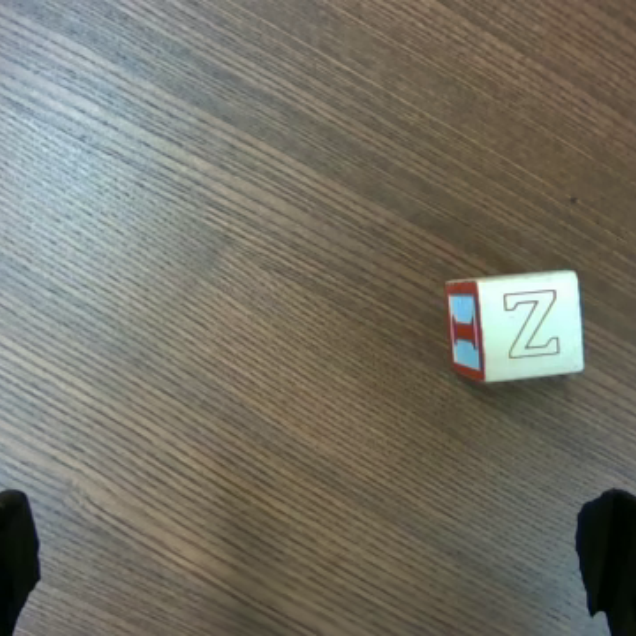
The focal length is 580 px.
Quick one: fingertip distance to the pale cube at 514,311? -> The fingertips are 96 millimeters from the pale cube at 514,311.
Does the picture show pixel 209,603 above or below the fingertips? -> In the picture, pixel 209,603 is below the fingertips.
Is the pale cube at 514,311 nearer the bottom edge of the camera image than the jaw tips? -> No.
